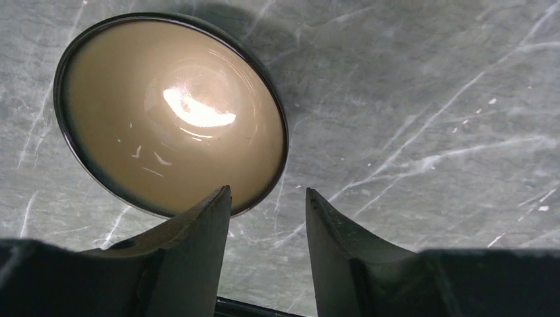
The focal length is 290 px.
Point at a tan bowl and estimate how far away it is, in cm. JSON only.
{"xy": [170, 113], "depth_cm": 18.5}
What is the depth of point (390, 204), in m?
0.256
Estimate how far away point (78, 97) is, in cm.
15.0
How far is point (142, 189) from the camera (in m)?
0.183
